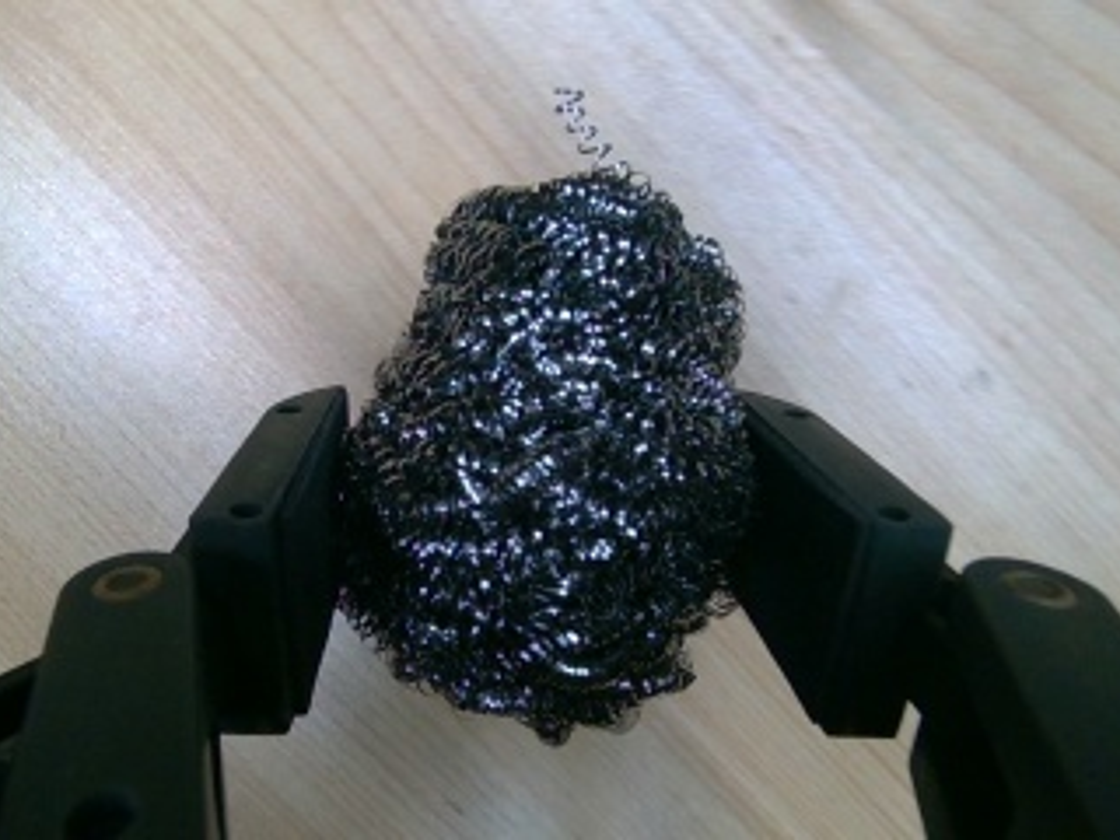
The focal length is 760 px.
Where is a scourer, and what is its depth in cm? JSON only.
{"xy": [547, 460], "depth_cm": 7.7}
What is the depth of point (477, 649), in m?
0.080
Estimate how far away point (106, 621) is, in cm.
6.4
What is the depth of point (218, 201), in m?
0.138
